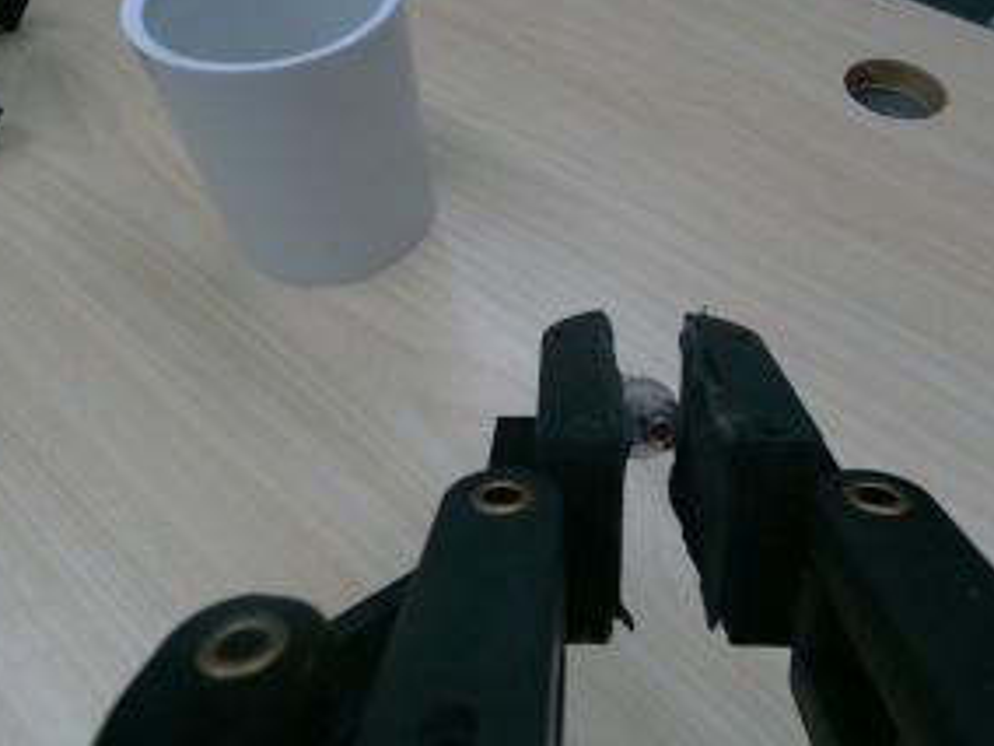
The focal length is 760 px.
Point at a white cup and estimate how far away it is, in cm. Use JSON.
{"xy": [260, 15], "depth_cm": 27.7}
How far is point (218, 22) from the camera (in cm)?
26.8
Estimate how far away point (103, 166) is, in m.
0.325
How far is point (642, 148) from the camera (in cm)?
34.1
